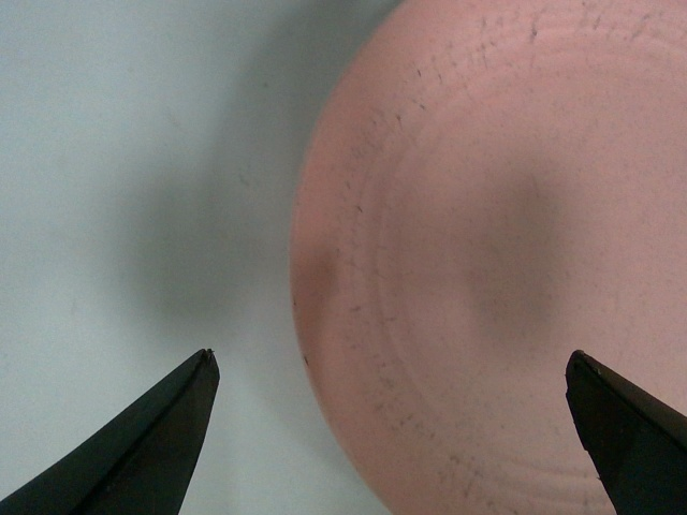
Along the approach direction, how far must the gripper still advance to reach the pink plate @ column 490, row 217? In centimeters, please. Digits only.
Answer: 7
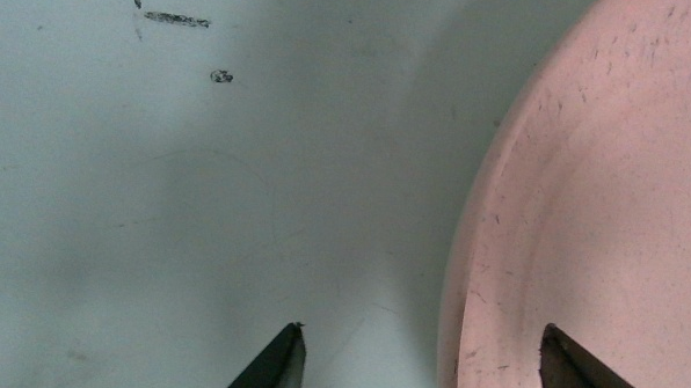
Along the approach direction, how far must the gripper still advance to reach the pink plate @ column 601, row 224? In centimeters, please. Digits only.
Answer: 5
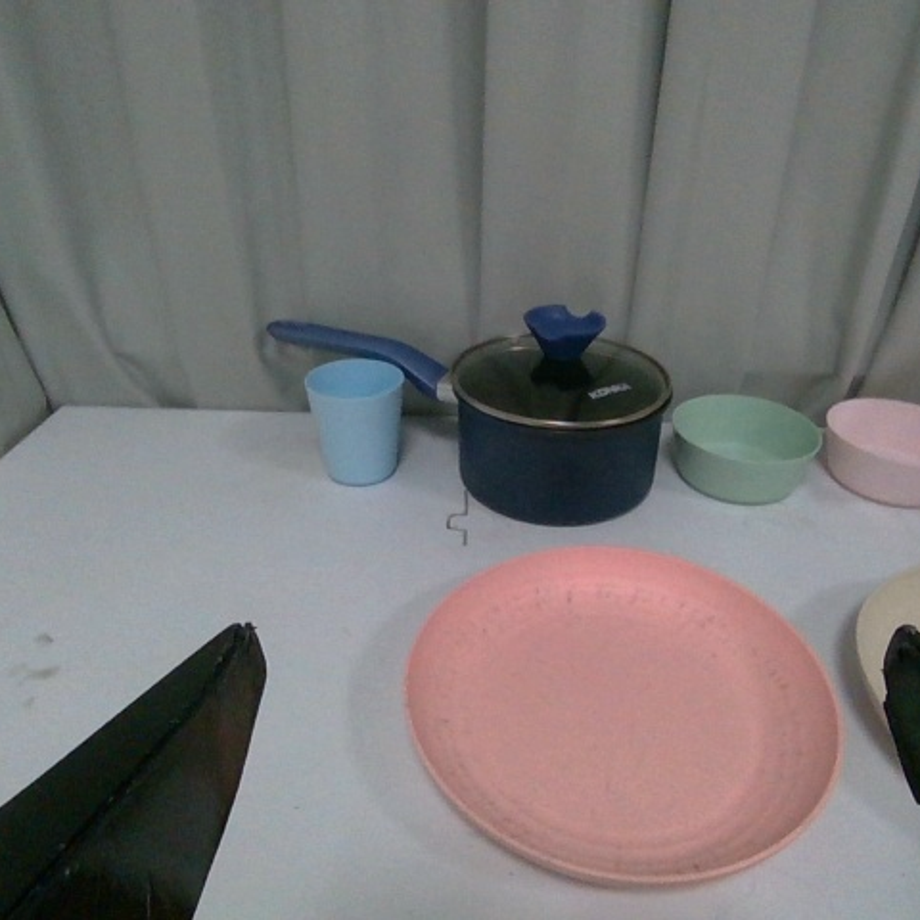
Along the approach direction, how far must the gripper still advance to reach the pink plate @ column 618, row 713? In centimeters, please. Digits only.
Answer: 23
